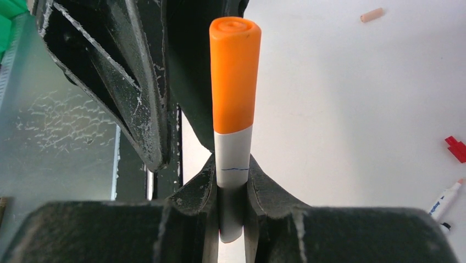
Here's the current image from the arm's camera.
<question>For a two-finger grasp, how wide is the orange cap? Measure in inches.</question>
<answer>0.5 inches</answer>
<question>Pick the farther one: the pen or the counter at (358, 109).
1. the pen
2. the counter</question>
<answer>2</answer>
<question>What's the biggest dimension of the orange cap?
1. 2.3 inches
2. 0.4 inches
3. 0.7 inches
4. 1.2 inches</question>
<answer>4</answer>
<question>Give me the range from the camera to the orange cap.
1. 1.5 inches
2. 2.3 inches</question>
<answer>2</answer>
